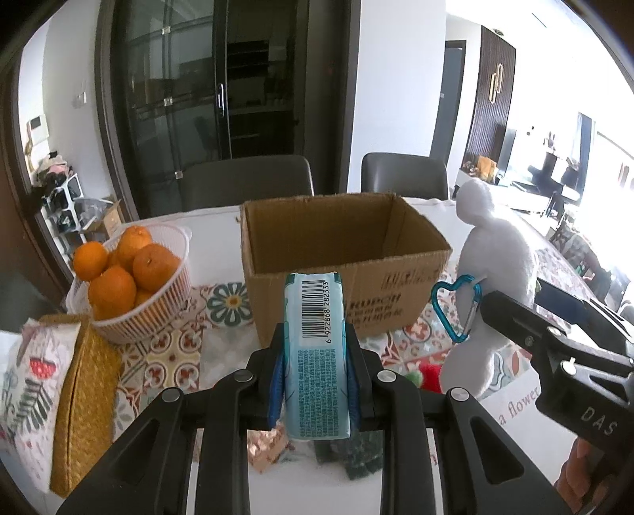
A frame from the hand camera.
- estimated width of the blue cartoon tissue pack: 24 millimeters
